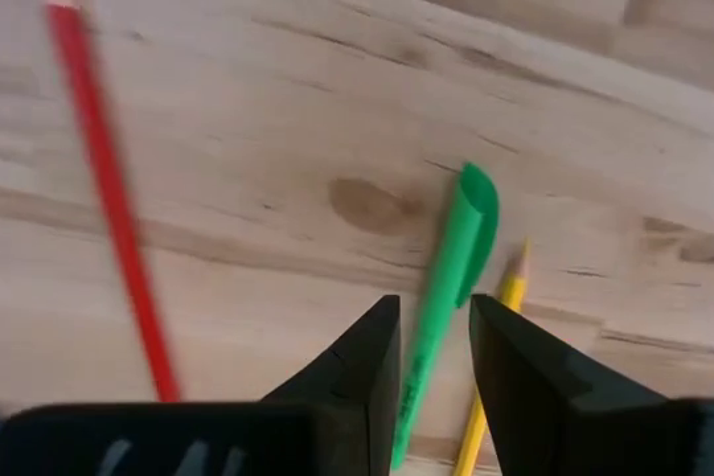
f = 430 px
How do I reposition the tool tip sideways and up or down so it's aimed at the green pen?
right 0.014 metres / up 0.016 metres
Along the gripper's pointing direction, how far is the fingertip plane from the yellow pencil?
(A) 0.047 metres
(B) 0.028 metres
(C) 0.017 metres
(D) 0.078 metres
A
Relative to the gripper, how far over to the left or right is the yellow pencil?
(A) left 0.032 metres
(B) right 0.032 metres
B
By how much should the gripper move forward to bring its tips level with the green pen?
(A) 0.067 metres
(B) 0.037 metres
(C) 0.122 metres
B
